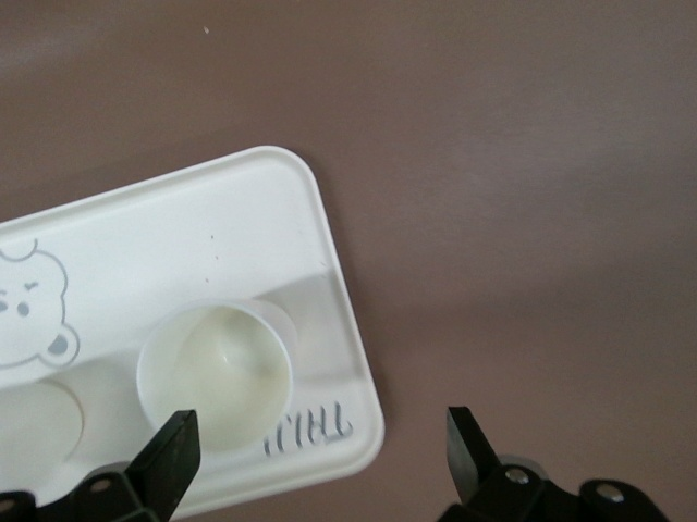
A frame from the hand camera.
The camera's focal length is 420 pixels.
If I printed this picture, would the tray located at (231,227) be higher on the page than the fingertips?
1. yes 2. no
1
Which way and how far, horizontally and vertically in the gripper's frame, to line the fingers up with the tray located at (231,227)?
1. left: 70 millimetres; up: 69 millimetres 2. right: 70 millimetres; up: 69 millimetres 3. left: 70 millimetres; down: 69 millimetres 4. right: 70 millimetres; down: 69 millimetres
1
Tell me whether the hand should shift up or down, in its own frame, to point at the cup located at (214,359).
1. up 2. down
2
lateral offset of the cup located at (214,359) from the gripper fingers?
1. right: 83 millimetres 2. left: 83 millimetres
2
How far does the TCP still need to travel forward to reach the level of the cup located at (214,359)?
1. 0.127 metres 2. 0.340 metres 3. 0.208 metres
1
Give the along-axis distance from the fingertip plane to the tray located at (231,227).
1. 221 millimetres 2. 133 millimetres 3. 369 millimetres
2
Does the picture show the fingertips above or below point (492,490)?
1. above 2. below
1
